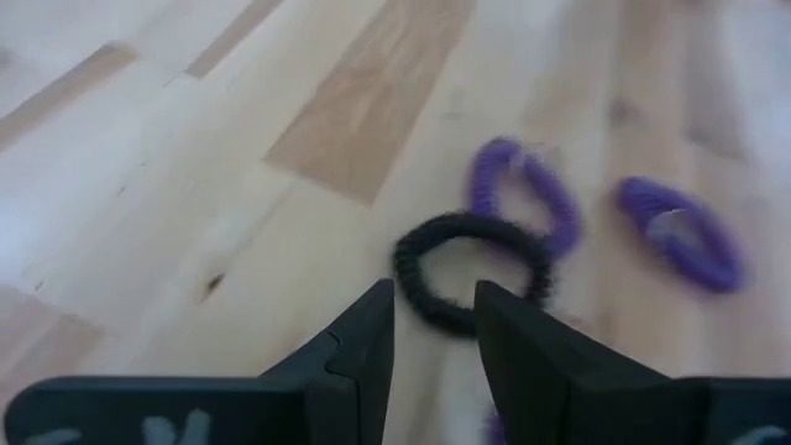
Which way, and how far, should the hand shift sideways to be centered on the purple keychain at pixel x=665, y=214 (cm)? No need to be exact.
=> right 11 cm
How much reach is still needed along the approach axis to get level with the purple keychain at pixel x=665, y=214 (cm)? No need to be exact.
=> 7 cm
How far must the end effector travel sideways and vertically to aim directly at the black spring keychain at pixel x=451, y=317 (cm)? No need to be exact.
=> right 1 cm; down 2 cm
Tell me the distance from the viewpoint to the black spring keychain at pixel x=451, y=317. Use cm. No need to be exact.
=> 13 cm
